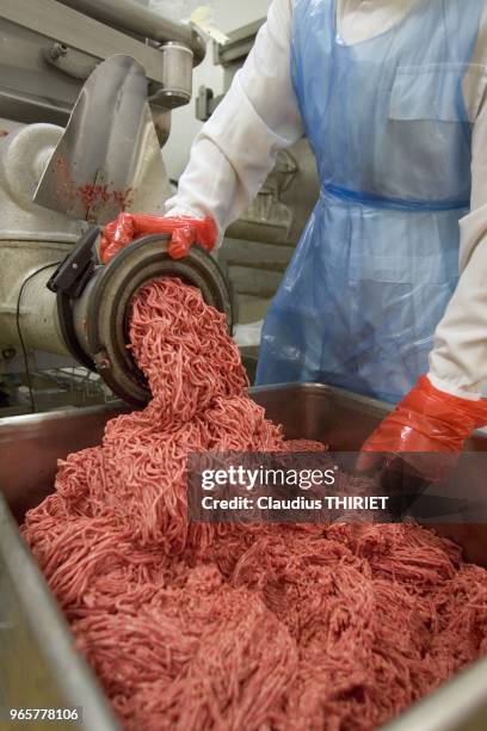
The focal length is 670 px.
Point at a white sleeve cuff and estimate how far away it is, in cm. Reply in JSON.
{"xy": [454, 388], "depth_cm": 92.7}
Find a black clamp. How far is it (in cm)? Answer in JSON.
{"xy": [76, 266], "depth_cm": 90.3}
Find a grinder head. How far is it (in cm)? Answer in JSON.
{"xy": [113, 302], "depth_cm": 88.2}
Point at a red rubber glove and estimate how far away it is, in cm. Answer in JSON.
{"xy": [158, 226], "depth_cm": 96.4}
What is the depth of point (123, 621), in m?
0.676
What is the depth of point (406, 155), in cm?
107.7
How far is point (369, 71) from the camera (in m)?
1.062
